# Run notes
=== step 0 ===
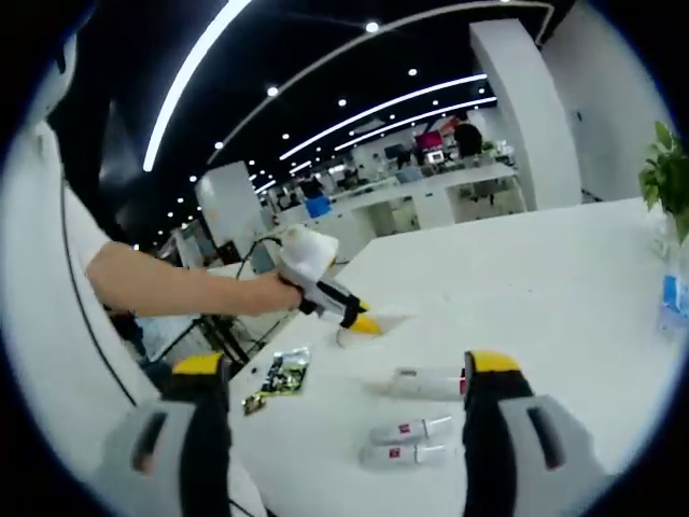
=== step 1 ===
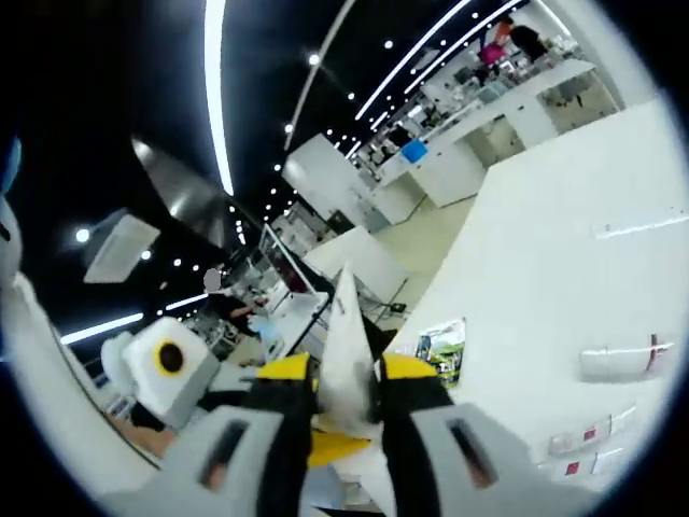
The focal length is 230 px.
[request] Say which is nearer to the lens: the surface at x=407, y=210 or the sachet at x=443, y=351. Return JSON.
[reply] {"value": "sachet at x=443, y=351"}
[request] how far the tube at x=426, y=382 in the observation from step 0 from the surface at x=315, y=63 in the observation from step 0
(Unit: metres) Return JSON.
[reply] {"value_m": 3.11}
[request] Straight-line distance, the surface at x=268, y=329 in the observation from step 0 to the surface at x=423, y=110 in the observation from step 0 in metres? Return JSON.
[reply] {"value_m": 5.82}
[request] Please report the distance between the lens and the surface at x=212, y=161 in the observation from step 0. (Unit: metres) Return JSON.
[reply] {"value_m": 3.81}
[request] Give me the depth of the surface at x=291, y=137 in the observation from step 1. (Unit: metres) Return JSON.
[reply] {"value_m": 3.87}
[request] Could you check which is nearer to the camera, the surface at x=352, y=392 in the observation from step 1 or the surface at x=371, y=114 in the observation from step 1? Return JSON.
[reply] {"value": "surface at x=352, y=392 in the observation from step 1"}
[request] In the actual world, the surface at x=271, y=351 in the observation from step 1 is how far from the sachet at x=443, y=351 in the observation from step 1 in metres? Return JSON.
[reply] {"value_m": 0.45}
